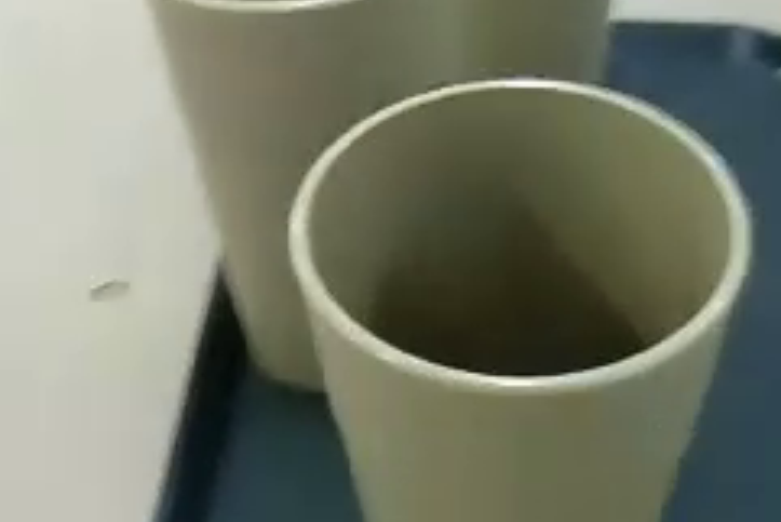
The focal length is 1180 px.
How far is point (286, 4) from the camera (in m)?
0.272
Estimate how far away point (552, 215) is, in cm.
27.2
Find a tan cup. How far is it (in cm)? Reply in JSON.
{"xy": [358, 17], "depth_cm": 28.1}
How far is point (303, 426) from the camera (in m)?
0.382
